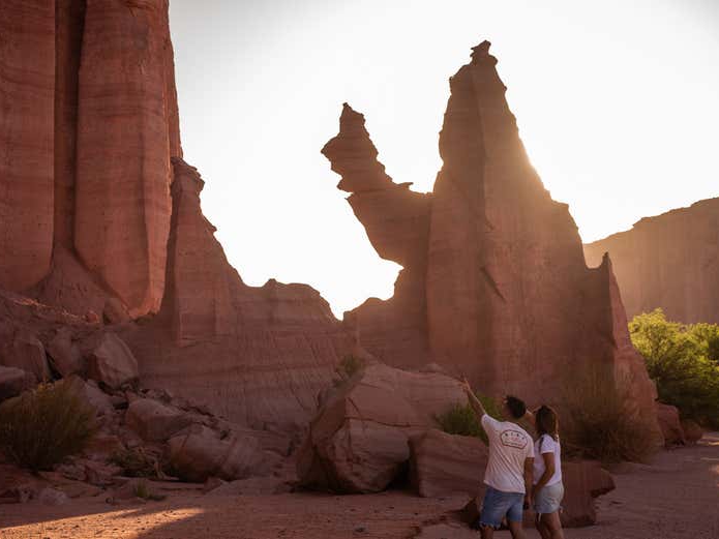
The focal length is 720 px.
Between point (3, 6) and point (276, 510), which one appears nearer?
point (276, 510)

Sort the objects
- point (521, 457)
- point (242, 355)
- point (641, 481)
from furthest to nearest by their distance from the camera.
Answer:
point (242, 355)
point (641, 481)
point (521, 457)

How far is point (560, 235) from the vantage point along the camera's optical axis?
83.9 feet

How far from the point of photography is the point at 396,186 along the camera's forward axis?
1155 inches

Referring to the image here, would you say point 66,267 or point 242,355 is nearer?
point 242,355

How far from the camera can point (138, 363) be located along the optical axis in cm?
1803

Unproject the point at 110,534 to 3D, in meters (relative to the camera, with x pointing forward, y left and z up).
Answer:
(7.49, 2.60, -2.77)

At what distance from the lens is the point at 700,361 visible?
2746cm

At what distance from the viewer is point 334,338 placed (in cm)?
2108

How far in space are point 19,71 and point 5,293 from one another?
33.1 feet

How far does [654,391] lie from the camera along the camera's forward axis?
889 inches

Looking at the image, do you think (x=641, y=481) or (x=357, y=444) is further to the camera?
(x=641, y=481)

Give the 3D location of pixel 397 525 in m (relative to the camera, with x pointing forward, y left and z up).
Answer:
(8.25, -0.44, -2.94)

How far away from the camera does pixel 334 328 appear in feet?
69.6

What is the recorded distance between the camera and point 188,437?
13.5 meters

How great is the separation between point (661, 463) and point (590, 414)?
2.37 metres

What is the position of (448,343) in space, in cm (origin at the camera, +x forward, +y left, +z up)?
(2517, -312, -261)

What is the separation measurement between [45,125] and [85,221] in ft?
12.8

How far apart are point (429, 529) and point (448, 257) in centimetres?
1810

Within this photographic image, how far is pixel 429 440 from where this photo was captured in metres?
11.1

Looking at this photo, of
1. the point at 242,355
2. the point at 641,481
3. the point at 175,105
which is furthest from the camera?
the point at 175,105

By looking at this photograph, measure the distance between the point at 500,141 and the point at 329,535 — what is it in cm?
2084

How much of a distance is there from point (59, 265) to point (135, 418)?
13.6 m
